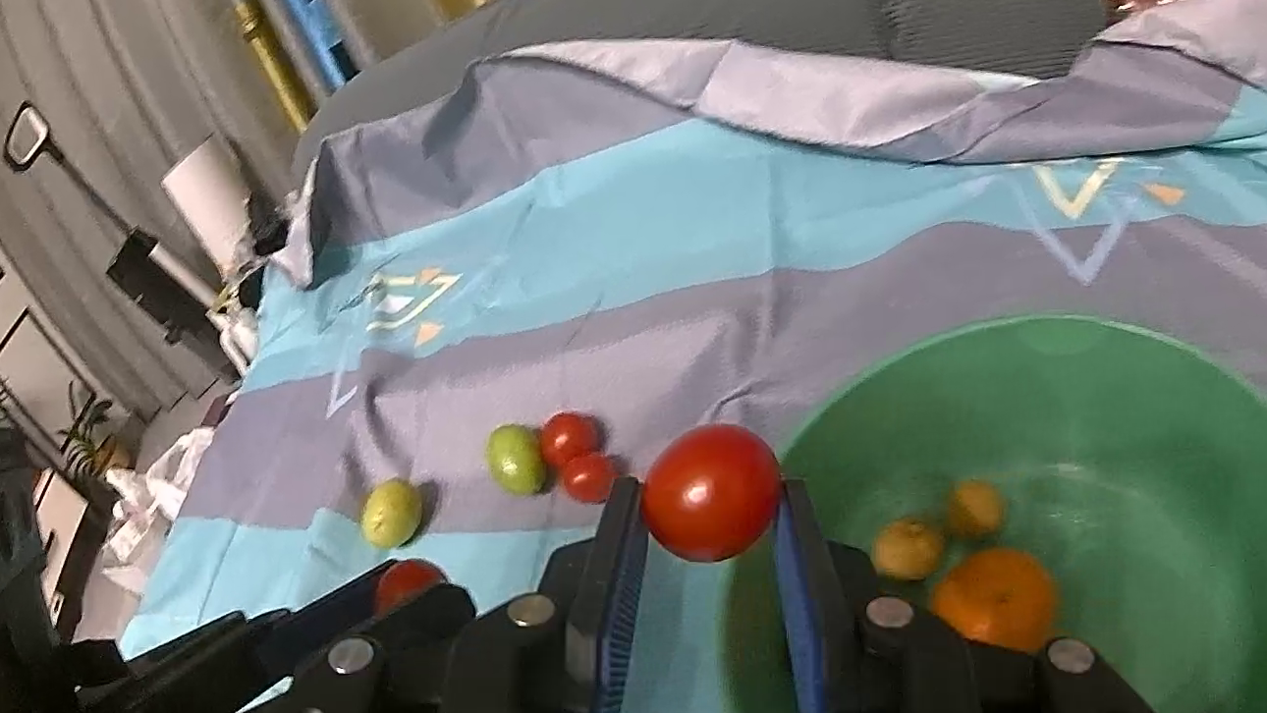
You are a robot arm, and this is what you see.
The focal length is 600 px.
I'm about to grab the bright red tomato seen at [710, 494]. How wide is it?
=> It measures about 25 millimetres.
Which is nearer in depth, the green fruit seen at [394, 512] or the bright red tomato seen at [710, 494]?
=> The bright red tomato is nearer.
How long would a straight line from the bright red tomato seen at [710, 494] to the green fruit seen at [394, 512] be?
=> Around 293 millimetres.
